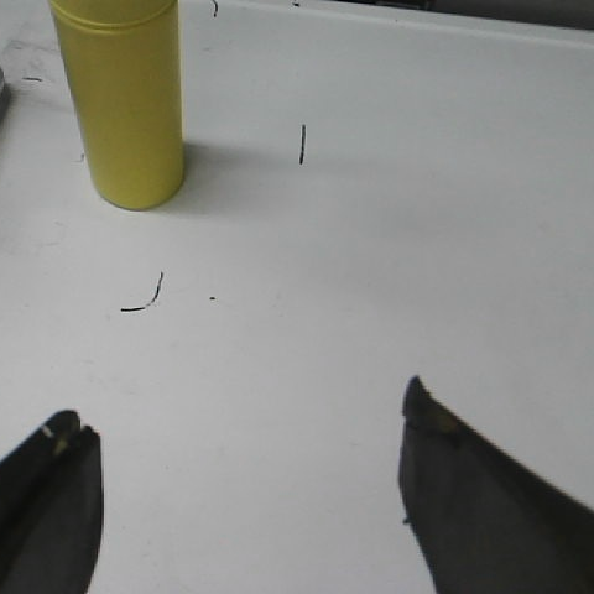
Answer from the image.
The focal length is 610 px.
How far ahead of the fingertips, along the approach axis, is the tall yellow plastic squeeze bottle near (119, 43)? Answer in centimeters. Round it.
About 22cm, forward only.
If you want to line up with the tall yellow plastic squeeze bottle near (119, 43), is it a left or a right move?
My answer: left.
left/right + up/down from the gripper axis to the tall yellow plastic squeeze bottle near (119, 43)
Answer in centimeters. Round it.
Move the gripper 6cm left and 8cm up.
